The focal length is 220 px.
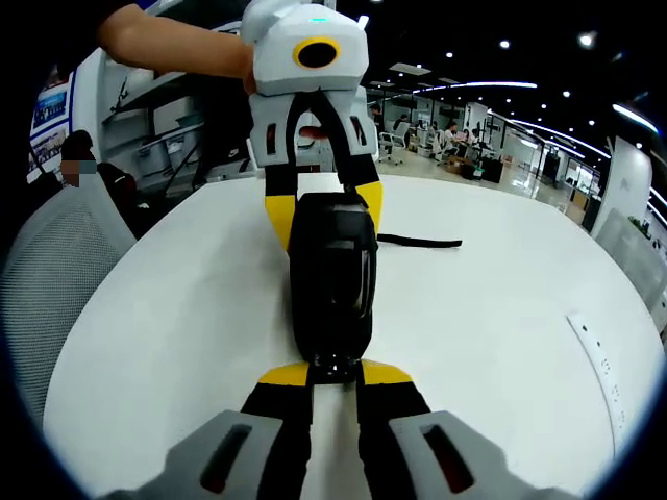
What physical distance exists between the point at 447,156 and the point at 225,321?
5.036m

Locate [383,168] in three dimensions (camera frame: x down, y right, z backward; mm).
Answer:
(-1543, 786, -3535)

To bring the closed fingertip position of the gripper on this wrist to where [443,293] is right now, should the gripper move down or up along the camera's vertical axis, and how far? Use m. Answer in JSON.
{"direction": "up", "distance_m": 0.030}

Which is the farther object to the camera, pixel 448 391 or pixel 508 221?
pixel 508 221

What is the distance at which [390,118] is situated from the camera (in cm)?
476.2

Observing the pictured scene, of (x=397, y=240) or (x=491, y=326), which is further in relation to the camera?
(x=397, y=240)

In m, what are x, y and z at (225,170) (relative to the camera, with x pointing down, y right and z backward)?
(-0.387, -0.495, -0.834)

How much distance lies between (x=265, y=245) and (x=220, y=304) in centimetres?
9.1

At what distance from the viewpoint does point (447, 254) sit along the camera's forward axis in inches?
8.97

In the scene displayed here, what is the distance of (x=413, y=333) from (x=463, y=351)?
4.2cm

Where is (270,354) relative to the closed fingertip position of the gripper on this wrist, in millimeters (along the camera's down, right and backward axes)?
(2, -48, -5)

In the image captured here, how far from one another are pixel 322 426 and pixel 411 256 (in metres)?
0.180

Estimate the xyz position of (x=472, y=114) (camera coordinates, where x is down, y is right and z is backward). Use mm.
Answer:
(-3622, 3408, -3894)

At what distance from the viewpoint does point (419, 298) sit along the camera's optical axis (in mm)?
175

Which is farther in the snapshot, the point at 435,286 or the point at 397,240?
the point at 397,240

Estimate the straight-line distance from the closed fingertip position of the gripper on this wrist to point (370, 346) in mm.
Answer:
23

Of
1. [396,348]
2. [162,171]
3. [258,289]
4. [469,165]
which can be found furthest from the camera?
[469,165]

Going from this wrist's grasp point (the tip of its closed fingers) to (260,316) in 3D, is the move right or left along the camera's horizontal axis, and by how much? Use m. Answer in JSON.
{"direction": "left", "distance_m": 0.063}

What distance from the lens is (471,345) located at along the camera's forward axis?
134 millimetres

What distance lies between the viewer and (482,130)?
154.49 inches

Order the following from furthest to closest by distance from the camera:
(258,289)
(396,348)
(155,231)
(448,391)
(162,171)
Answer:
(162,171) > (155,231) > (258,289) > (396,348) > (448,391)

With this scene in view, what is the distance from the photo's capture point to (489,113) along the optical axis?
3.683m

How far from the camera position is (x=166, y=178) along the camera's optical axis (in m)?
0.902

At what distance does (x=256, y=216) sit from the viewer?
29.3 centimetres

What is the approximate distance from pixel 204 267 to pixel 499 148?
20.658 ft

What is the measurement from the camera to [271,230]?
0.852 feet

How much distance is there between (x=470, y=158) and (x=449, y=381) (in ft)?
16.251
